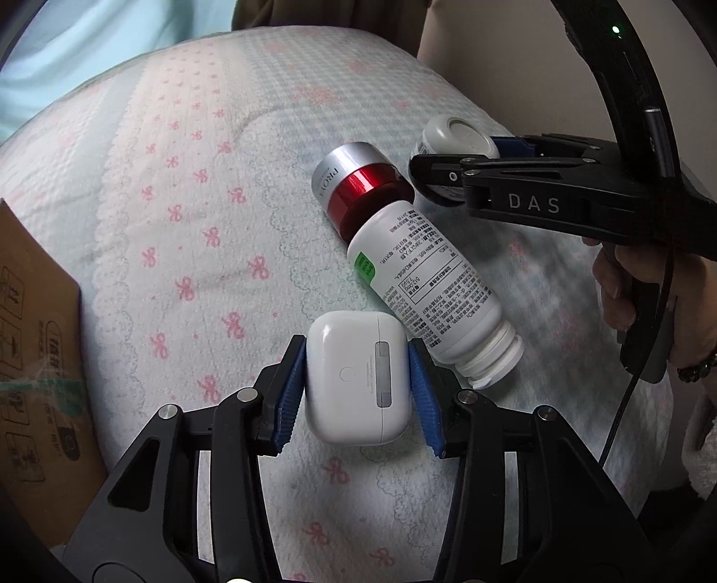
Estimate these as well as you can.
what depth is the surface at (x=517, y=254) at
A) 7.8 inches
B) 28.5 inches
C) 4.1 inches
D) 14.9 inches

A) 7.8 inches

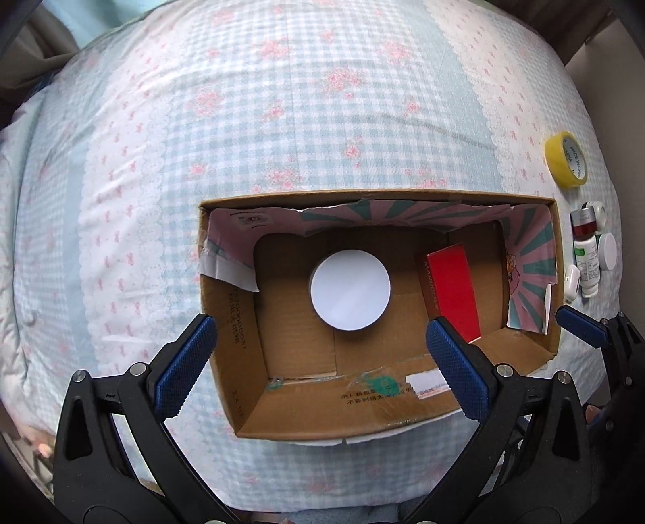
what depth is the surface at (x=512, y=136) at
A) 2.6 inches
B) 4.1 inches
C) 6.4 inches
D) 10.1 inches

D) 10.1 inches

